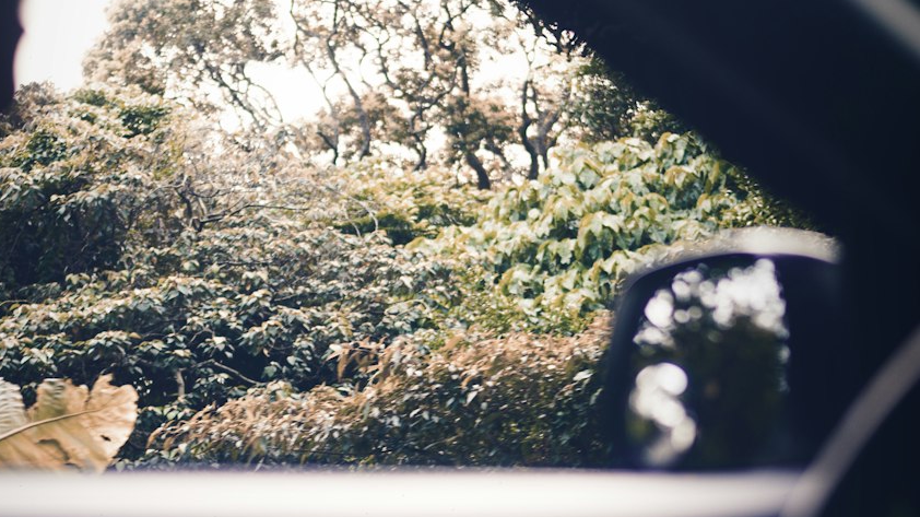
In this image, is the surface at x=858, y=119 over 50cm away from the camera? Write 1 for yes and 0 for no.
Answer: 1
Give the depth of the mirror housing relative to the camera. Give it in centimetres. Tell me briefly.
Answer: Along the camera's viewing axis, the mirror housing is 105.7cm out.
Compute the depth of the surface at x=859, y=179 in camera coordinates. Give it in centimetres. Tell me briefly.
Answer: Seen from the camera, the surface at x=859, y=179 lies at a depth of 99.0cm.
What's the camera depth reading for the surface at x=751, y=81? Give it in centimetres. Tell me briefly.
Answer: Seen from the camera, the surface at x=751, y=81 lies at a depth of 105.5cm.
